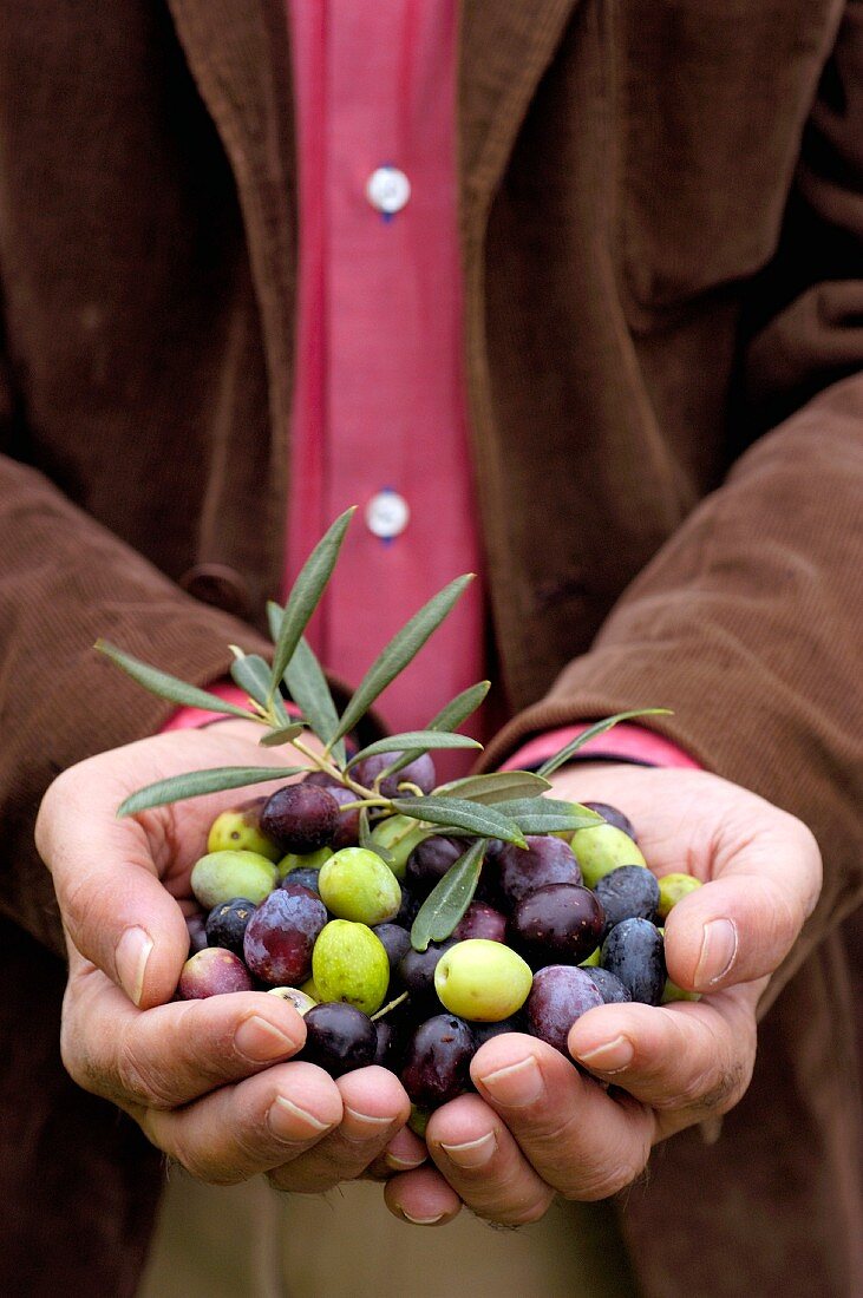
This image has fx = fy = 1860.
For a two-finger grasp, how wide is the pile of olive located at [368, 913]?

The physical width of the pile of olive located at [368, 913] comes out to 4.7 in.

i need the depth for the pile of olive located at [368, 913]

The camera sees the pile of olive located at [368, 913] at a depth of 18.8 in.

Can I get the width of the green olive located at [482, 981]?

Measured across, the green olive located at [482, 981] comes to 0.8 in.

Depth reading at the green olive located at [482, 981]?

The range from the camera to the green olive located at [482, 981] is 17.9 in.

